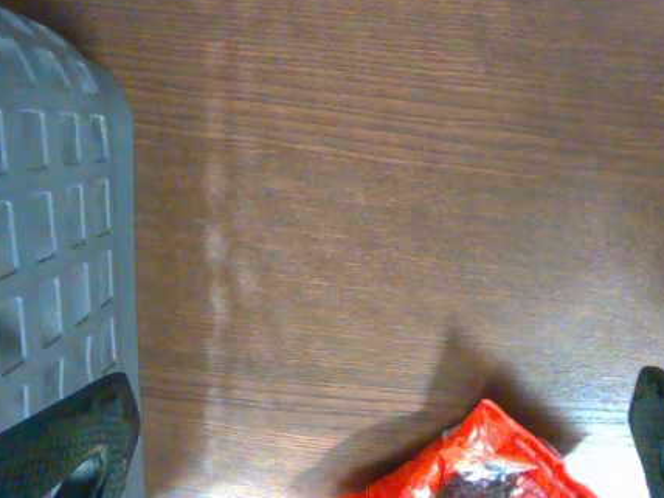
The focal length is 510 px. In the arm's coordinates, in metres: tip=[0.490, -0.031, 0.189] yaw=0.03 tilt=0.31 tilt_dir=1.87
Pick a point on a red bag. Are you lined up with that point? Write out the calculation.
Red bag: at (487, 458)
Spot straight below the gripper: (415, 225)
Offset right in the picture ≈ 0.042 m
Offset up in the picture ≈ -0.124 m
Picture right, in the arm's axes = (cos(yaw), sin(yaw)) = (cos(0.03), sin(0.03)) = (1.000, 0.030)
Picture up, in the arm's axes = (-sin(yaw), cos(yaw)) = (-0.030, 1.000)
Move = offset right · picture right + offset up · picture up = 0.042 · (1.000, 0.030) + (-0.124) · (-0.030, 1.000) = (0.046, -0.123) m
Goal = tip + move = (0.490, -0.031) + (0.046, -0.123) = (0.536, -0.154) m
Distance to move = √(0.046² + (-0.123)²) = 0.131 m
Lined up (within 0.02 m)? 0.131 ≥ 0.02, so no
